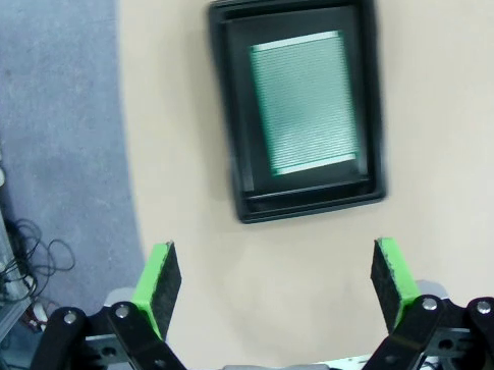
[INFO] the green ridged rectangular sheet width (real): 8cm
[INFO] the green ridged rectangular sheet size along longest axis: 12cm
